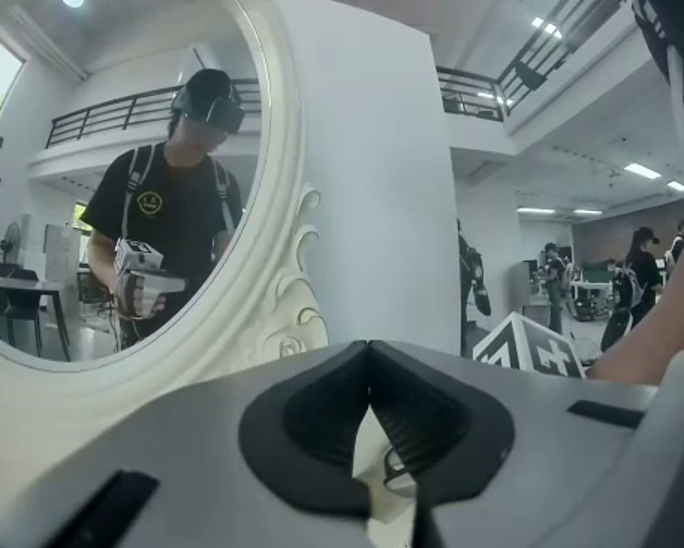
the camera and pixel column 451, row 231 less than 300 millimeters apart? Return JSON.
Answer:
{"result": false}
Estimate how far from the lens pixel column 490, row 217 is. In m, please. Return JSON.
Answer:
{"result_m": 3.552}
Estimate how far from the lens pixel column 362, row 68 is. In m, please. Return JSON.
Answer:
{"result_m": 0.587}
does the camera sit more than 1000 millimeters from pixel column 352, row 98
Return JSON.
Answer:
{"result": false}
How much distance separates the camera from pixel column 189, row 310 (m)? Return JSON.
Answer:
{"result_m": 0.235}
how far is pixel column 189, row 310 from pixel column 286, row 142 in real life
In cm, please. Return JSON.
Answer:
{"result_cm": 25.0}
